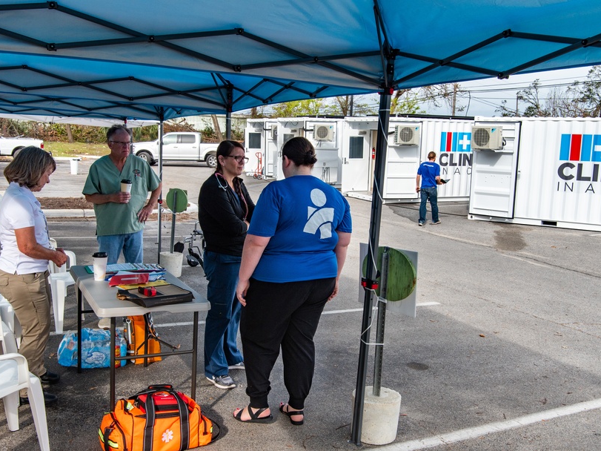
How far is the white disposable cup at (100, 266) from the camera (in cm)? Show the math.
Endpoints: (100, 251), (101, 281)
Real span: about 20.7 cm
Apparent span = sqrt((101 - 100)^2 + (281 - 251)^2) = 30 px
Focal length: about 600 px
Distance from the camera = focal length * real span / apparent span = 600 * 20.7 / 30 = 414.0 cm
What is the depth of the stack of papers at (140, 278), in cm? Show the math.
Endpoints: (109, 279), (163, 275)
Real span: about 37.0 cm
Apparent span = sqrt((163 - 109)^2 + (279 - 275)^2) = 54 px
Distance from the camera = focal length * real span / apparent span = 600 * 37.0 / 54 = 411.1 cm
